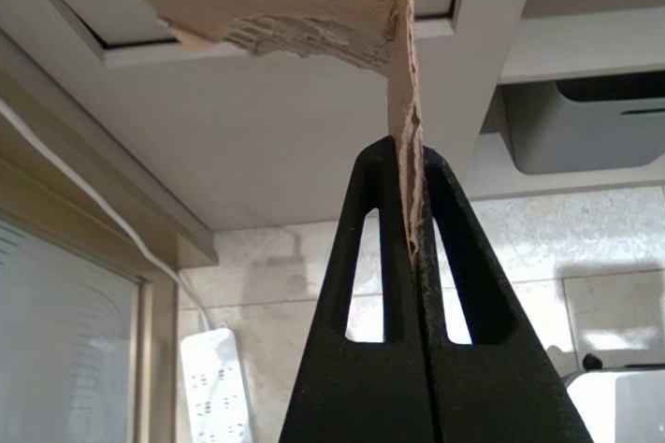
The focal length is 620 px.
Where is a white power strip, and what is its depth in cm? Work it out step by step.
Pixel: (211, 368)
Edges: (189, 416), (248, 404)
Apparent size = sqrt((248 - 189)^2 + (416 - 404)^2) = 60 px
Actual size ≈ 9.4 cm
Distance from the camera = focal length * actual size / apparent size = 620 * 9.4 / 60 = 97.1 cm
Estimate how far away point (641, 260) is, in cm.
101.0
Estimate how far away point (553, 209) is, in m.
1.049
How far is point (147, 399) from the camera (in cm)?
89.5
